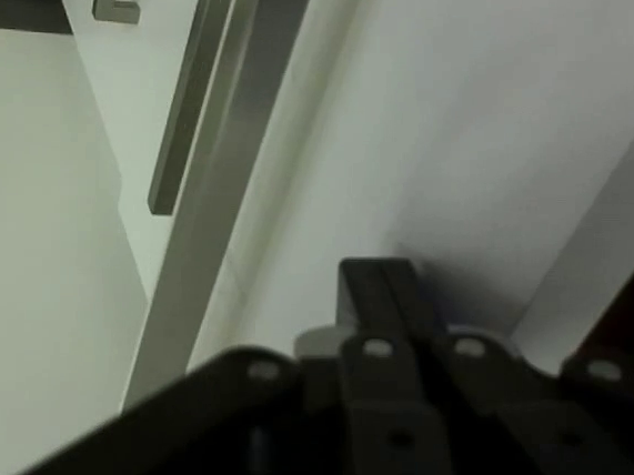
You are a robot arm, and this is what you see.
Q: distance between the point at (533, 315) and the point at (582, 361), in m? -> 0.028m
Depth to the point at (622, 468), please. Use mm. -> 97mm
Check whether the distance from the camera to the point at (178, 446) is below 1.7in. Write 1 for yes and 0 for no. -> 0
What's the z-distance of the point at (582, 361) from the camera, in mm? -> 128mm
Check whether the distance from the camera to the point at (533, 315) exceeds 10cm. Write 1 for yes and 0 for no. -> 1
